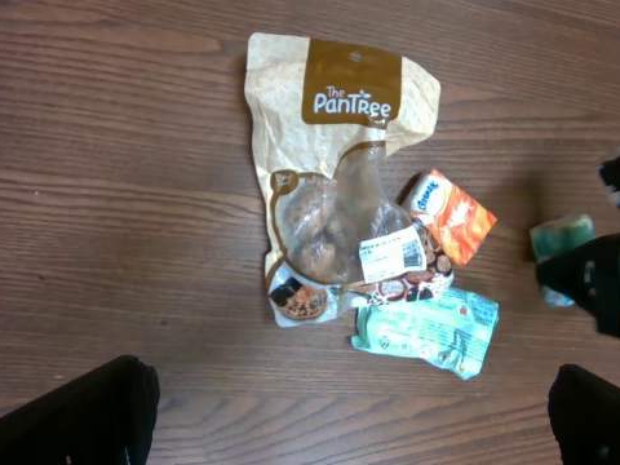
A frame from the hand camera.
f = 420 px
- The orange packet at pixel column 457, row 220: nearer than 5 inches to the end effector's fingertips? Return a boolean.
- False
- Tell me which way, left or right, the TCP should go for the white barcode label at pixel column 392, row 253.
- Right!
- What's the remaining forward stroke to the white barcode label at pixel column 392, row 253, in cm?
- About 20 centimeters.
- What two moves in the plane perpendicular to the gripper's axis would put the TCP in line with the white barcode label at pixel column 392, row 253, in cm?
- Move the gripper 3 centimeters to the right and 8 centimeters down.
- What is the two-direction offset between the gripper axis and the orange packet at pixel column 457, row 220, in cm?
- To line the gripper up with the orange packet at pixel column 457, row 220 in its own frame, it should move 9 centimeters to the right and 7 centimeters down.
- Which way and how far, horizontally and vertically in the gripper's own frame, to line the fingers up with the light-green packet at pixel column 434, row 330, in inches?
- To line the gripper up with the light-green packet at pixel column 434, row 330 in its own frame, it should move 3 inches to the right and 6 inches down.
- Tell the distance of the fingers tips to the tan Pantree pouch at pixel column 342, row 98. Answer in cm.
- It's 23 centimeters.
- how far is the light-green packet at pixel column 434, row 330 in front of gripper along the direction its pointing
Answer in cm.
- About 20 centimeters along the axis.
